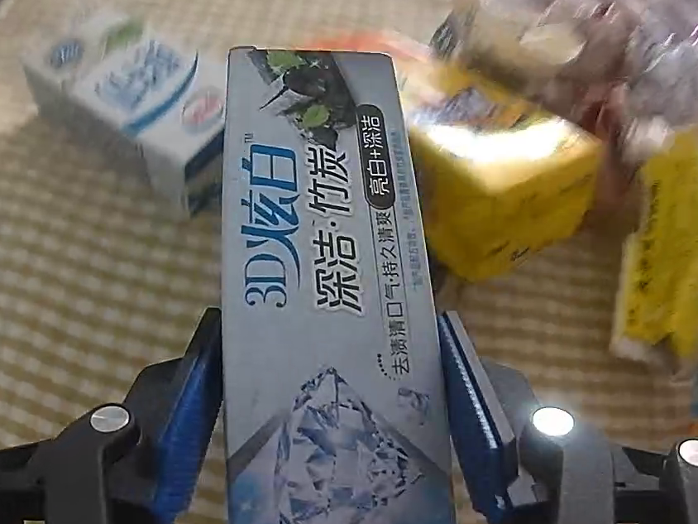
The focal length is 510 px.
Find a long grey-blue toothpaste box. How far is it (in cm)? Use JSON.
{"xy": [331, 328], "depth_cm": 11.1}
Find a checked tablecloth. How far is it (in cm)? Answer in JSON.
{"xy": [26, 303], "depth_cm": 16.8}
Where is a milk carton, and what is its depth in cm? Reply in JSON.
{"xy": [129, 103], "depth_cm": 18.4}
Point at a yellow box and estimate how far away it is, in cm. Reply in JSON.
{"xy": [505, 180], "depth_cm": 15.5}
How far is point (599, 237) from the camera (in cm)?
22.8
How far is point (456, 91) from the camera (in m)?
0.187
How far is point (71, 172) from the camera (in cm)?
20.5
